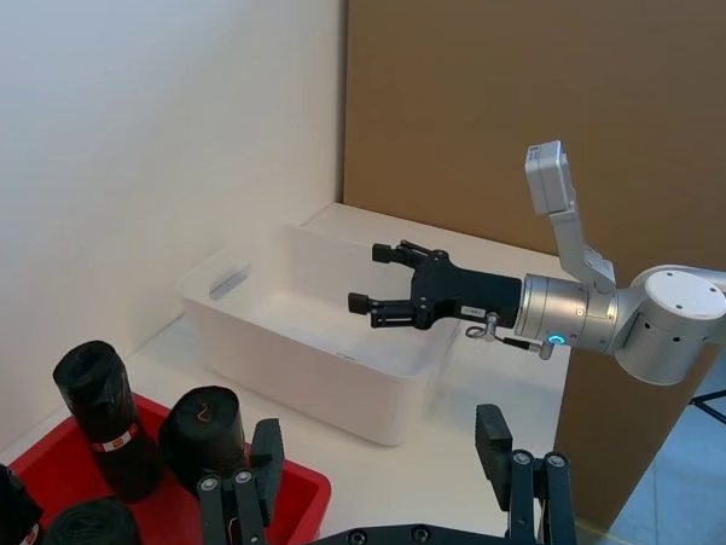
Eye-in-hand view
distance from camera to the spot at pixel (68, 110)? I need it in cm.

43.7 cm

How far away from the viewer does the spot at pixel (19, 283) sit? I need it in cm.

43.6 cm

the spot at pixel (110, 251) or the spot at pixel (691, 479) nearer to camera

The spot at pixel (110, 251)

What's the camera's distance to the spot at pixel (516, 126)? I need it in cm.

76.9 cm

